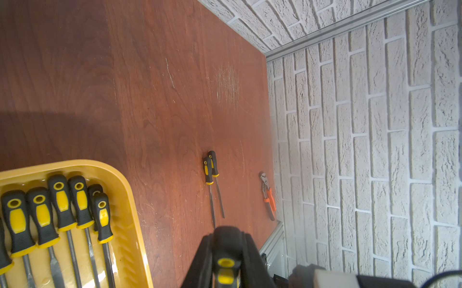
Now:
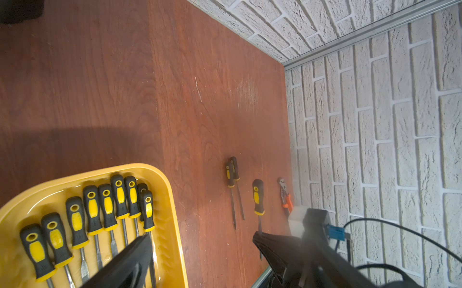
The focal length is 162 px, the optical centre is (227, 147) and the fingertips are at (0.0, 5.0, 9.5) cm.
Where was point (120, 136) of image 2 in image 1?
[62, 124]
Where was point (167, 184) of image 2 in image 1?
[126, 186]
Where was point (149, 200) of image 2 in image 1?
[103, 205]
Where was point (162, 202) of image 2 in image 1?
[121, 206]
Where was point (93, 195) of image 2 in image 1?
[17, 204]
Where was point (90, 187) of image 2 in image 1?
[14, 193]
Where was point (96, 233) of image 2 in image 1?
[25, 252]
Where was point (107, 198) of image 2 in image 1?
[42, 206]
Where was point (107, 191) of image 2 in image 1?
[41, 197]
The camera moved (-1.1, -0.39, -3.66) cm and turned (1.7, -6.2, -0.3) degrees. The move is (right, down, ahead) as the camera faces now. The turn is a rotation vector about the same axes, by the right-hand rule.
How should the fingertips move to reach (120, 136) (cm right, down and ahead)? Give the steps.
Same point in image 1: (62, 124)
Lens distortion: small
Without the rotation = (62, 124) rotated by (-1.7, 6.2, 0.3) degrees = (95, 130)
Parallax in x = 95 - 120 = -25 px
Pixels from centre = 95 - 227 = -132 px
Depth = (focal length * move right - pixels from centre * move ahead) / parallax = (162 * (-1.1) - (-132) * (-3.66)) / (-25) = (-178.2 - 483.12) / (-25) = -661.32 / (-25) = 26.5 cm
Right of the camera = (x - centre x) * depth / focal length = (120 - 227) * 26.5 / 162 = -17.5 cm
Down from the camera = (y - centre y) * depth / focal length = (136 - 147) * 26.5 / 162 = -1.8 cm
Offset = (right, down, depth) - fingertips = (-17.5, -1.8, 26.5) - (0.0, 5.0, 9.5) = (-17.5, -6.8, 17.0) cm
Between the fingers? no
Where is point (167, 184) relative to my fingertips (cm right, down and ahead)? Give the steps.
Same point in image 1: (126, 186)
Lens distortion: small
Without the rotation = (126, 186) rotated by (-1.7, 6.2, 0.3) degrees = (148, 188)
Parallax in x = 148 - 167 = -19 px
Pixels from centre = 148 - 227 = -79 px
Depth = (focal length * move right - pixels from centre * move ahead) / parallax = (162 * (-1.1) - (-79) * (-3.66)) / (-19) = (-178.2 - 289.14) / (-19) = -467.34 / (-19) = 24.6 cm
Right of the camera ~ -9.2 cm
Down from the camera ~ 5.3 cm
Offset = (right, down, depth) - fingertips = (-9.2, 5.3, 24.6) - (0.0, 5.0, 9.5) = (-9.2, 0.3, 15.1) cm
Between the fingers? no
